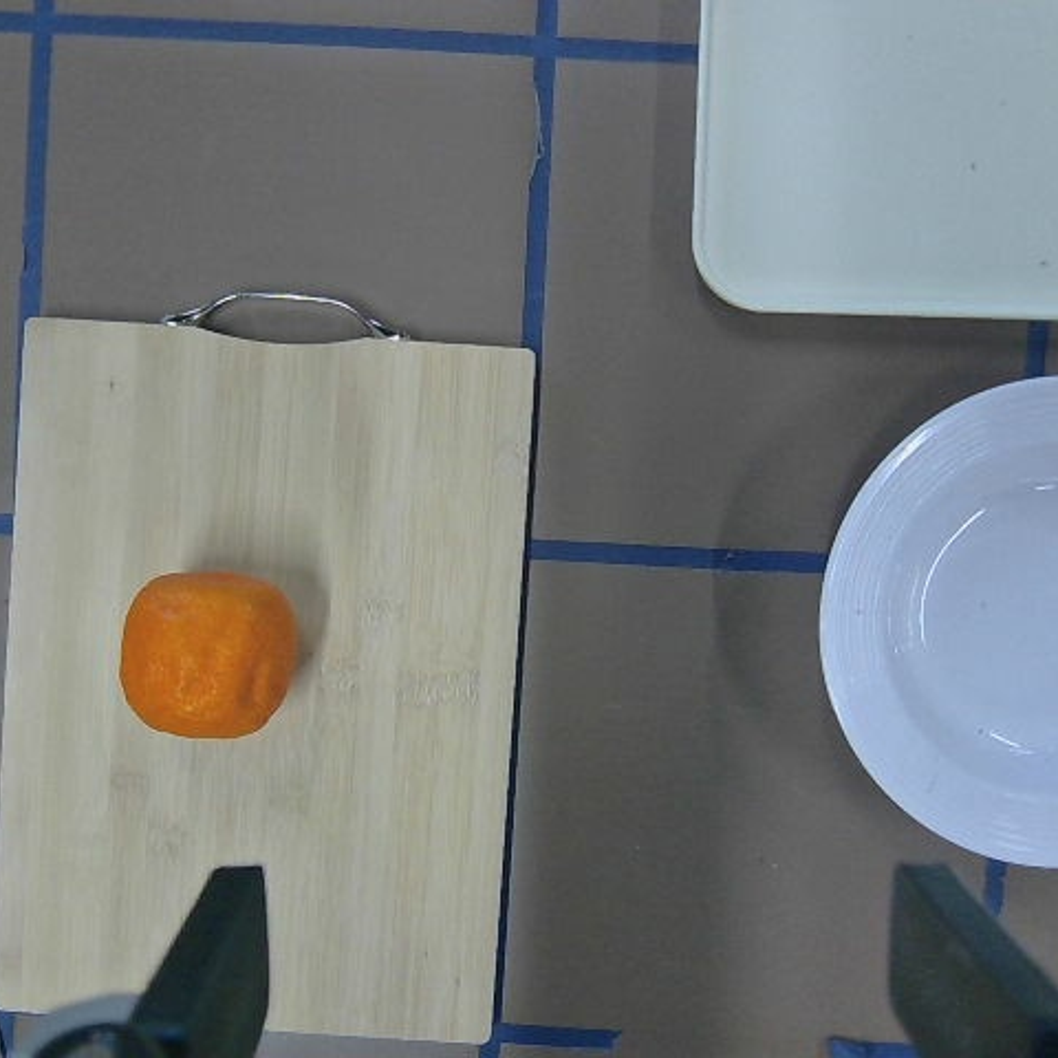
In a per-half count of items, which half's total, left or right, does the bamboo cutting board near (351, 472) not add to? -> right
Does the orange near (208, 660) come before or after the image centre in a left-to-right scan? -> before
